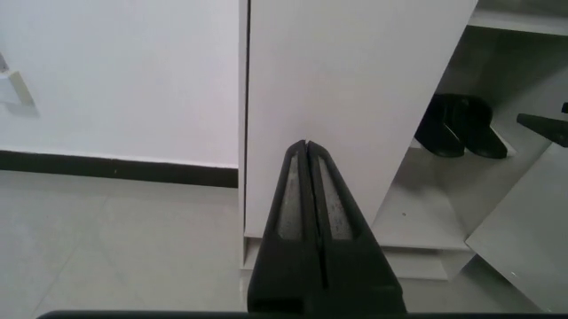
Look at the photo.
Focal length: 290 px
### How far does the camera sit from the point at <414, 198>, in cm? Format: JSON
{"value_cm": 75.5}

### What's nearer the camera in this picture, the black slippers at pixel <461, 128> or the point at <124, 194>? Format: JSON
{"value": "black slippers at pixel <461, 128>"}

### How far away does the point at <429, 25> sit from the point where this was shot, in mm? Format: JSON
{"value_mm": 348}

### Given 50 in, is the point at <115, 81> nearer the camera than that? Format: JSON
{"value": true}

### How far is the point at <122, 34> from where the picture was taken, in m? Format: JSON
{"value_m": 0.630}

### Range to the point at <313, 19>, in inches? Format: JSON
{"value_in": 13.5}

